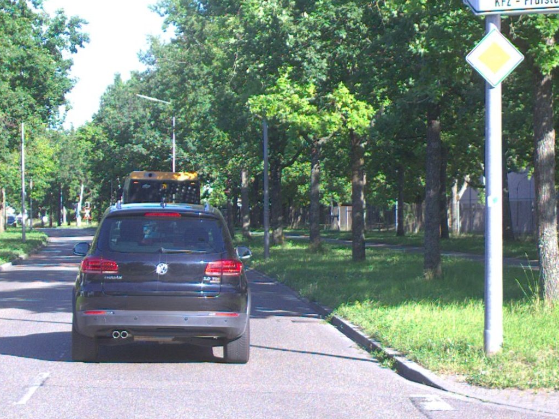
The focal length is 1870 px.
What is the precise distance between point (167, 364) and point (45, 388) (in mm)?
2895

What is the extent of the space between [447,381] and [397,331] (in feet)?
14.7

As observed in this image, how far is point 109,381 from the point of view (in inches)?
675

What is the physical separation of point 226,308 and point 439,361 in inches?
88.8

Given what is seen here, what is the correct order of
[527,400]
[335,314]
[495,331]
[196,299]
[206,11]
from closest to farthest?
[527,400] < [196,299] < [495,331] < [335,314] < [206,11]

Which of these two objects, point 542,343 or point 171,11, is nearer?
point 542,343

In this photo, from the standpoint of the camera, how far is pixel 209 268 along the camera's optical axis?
18.2 metres

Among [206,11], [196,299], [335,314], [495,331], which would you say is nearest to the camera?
[196,299]

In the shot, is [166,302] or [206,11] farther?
[206,11]

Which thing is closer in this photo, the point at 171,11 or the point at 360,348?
the point at 360,348

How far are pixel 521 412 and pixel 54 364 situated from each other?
575 cm

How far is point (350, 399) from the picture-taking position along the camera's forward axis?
52.6ft

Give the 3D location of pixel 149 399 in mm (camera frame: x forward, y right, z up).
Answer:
(15545, -1084, -1572)

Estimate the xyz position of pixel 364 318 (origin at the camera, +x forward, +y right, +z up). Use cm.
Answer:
(2585, 118, -150)

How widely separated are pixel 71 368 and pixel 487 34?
6993 millimetres

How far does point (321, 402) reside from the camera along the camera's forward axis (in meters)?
15.7

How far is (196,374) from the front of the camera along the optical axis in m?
18.0

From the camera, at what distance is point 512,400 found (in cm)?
1616

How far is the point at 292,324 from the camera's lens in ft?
85.6

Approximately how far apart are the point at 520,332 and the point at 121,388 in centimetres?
553

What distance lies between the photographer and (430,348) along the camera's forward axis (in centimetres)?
1946

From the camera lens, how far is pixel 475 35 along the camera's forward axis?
2256 cm

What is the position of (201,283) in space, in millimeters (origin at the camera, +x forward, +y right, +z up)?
(18213, -760, -717)
